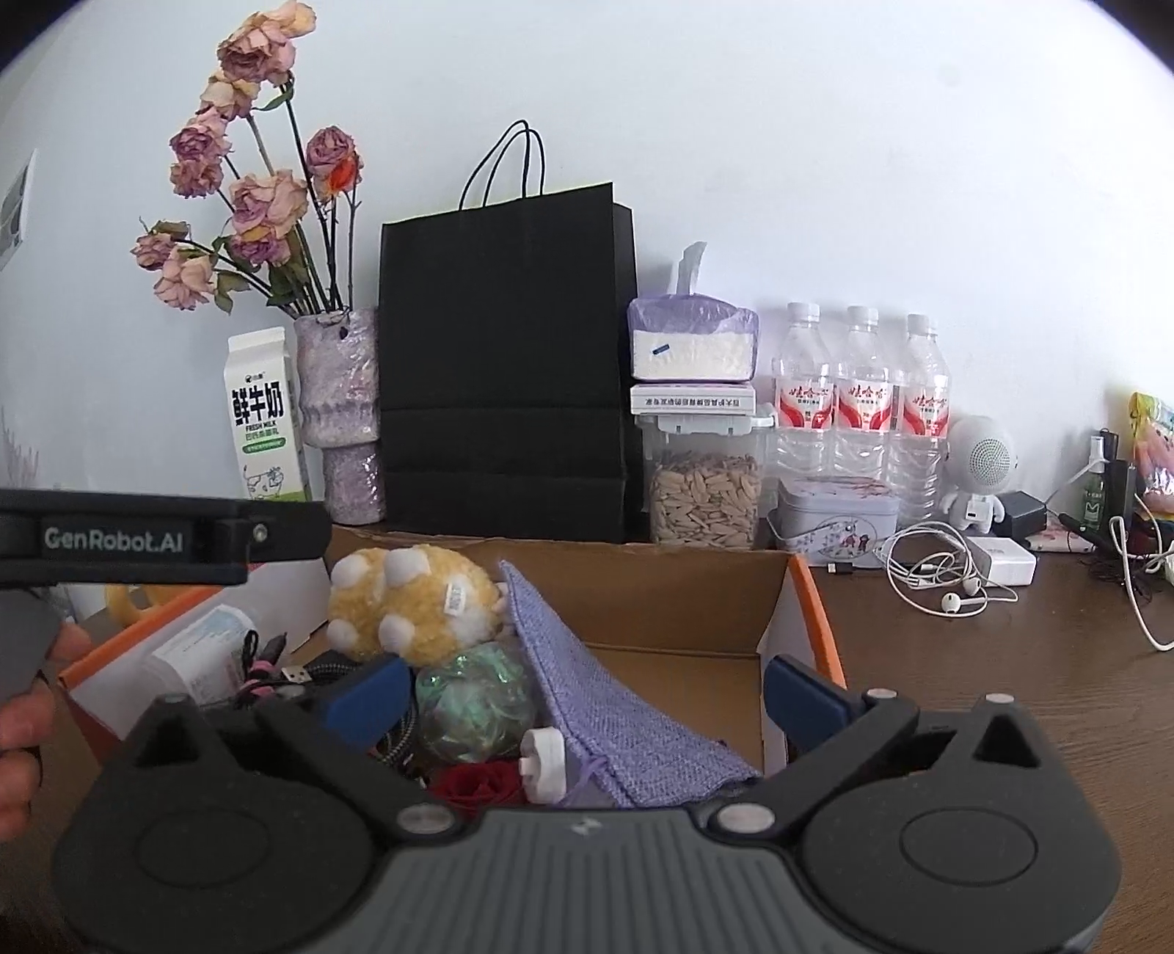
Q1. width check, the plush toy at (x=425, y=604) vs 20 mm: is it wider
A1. Yes

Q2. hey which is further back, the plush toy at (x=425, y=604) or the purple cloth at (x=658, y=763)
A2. Farther: the plush toy

